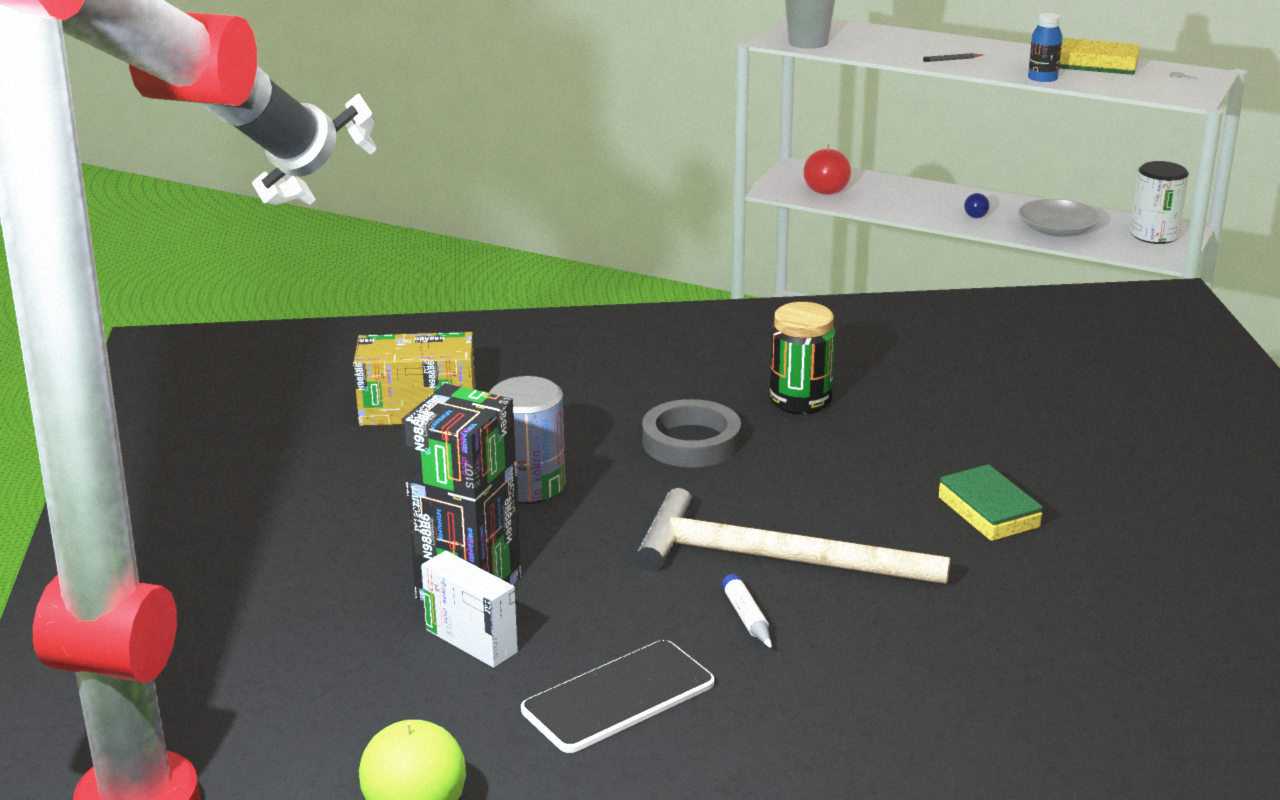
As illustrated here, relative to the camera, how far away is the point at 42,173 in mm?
1122

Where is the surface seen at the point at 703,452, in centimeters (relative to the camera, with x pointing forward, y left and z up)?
(184.2, -6.6, -5.4)

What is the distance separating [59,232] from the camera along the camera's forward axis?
3.747 feet

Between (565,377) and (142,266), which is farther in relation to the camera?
(142,266)

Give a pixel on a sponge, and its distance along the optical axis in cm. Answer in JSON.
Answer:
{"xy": [990, 502], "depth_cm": 174.0}

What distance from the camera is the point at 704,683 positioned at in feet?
4.978

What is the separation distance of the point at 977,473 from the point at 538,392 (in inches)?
17.59

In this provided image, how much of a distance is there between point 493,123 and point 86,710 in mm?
3305

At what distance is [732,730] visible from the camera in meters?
1.475

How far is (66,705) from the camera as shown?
4.953ft

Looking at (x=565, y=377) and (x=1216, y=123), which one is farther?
(x=1216, y=123)

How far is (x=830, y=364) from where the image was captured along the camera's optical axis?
1929 mm

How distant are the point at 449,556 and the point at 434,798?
0.286 m

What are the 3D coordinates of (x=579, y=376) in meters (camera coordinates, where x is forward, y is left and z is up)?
(2.029, 0.069, 0.027)

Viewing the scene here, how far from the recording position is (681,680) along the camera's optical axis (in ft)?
4.990

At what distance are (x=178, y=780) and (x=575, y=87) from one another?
10.325 ft

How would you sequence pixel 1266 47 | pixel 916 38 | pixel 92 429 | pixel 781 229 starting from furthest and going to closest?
pixel 1266 47 → pixel 781 229 → pixel 916 38 → pixel 92 429

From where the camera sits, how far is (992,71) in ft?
8.786
